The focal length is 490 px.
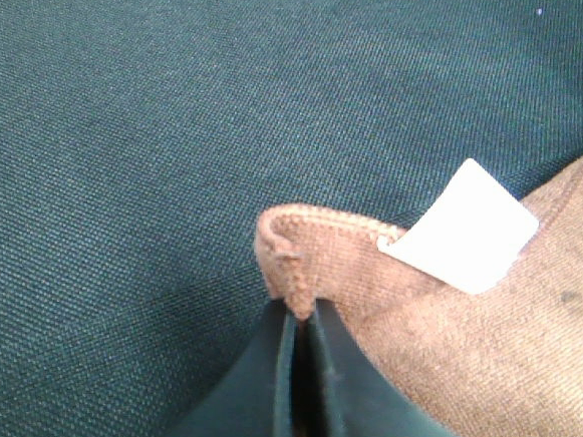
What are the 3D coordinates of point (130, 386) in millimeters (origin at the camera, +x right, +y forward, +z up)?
(-49, 154, -51)

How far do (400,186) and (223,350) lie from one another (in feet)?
0.29

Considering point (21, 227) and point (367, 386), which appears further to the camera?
point (21, 227)

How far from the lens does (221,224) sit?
0.596 feet

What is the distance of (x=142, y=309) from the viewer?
0.17 m

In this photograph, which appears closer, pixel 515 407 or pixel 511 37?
pixel 515 407

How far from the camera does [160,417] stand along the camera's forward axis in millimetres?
150

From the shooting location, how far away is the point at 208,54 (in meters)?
0.23

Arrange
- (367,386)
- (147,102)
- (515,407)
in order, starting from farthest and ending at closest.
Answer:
(147,102) > (515,407) > (367,386)

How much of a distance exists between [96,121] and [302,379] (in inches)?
5.75

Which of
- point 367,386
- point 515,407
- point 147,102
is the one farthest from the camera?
point 147,102

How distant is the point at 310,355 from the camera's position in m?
0.10

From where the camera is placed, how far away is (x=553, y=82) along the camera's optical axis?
0.730 ft

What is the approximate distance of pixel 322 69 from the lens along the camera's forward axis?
0.730 ft

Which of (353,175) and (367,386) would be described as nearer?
(367,386)

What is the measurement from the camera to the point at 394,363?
0.15 metres

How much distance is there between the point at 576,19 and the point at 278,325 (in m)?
0.24

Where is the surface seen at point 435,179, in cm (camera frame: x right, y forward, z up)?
(5.6, 19.3, 1.5)

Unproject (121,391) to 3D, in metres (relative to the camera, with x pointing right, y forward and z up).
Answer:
(-0.051, 0.153, -0.052)

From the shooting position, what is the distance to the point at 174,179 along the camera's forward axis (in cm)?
19.1

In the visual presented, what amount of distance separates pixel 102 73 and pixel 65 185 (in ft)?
0.19

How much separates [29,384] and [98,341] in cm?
2.2
